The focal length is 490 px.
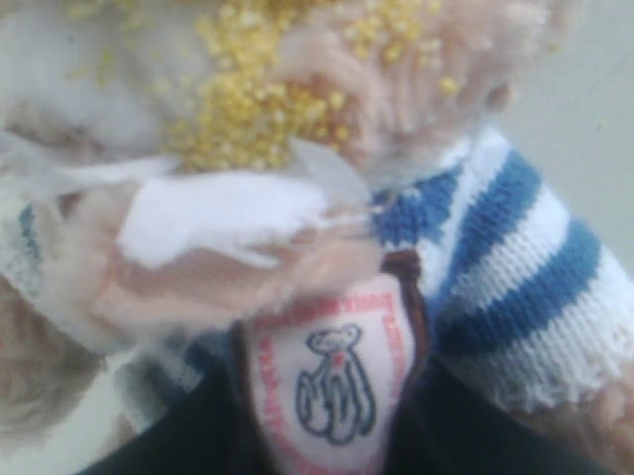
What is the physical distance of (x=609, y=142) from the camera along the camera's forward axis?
0.676 feet

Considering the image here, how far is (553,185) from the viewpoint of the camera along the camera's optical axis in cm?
21.6

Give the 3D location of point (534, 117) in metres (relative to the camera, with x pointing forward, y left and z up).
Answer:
(0.204, -0.091, 0.041)

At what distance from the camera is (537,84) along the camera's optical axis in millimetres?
199

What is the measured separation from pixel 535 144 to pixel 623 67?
0.042 meters

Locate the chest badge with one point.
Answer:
(332, 380)

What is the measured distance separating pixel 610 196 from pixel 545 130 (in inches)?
1.74

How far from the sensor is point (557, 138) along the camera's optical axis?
0.678 feet

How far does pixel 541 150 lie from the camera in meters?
0.209

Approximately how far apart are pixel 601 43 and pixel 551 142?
41 mm

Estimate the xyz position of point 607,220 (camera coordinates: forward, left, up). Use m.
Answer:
(0.220, -0.131, -0.002)

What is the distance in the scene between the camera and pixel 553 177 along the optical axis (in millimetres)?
214

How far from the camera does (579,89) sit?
0.198 meters

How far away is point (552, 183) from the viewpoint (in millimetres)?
215
